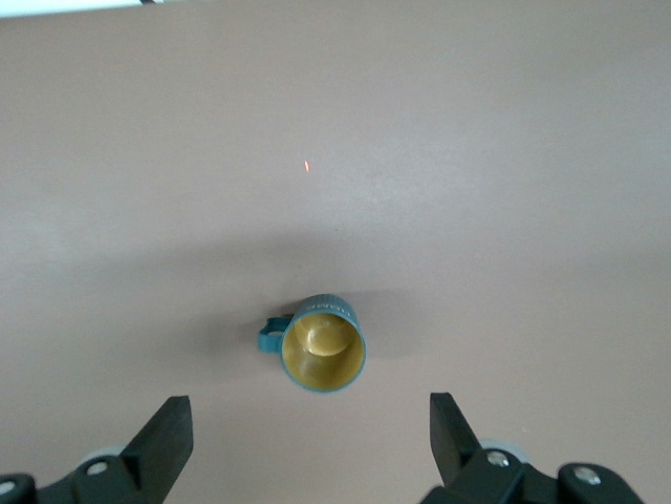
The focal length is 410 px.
### Along the gripper's axis, how far is the cup at (320, 343) ahead of the jaws? Roughly is fine.
297 mm

### Hey, is the hand aimed at the cup at (320, 343) to within about 43 mm?
nope

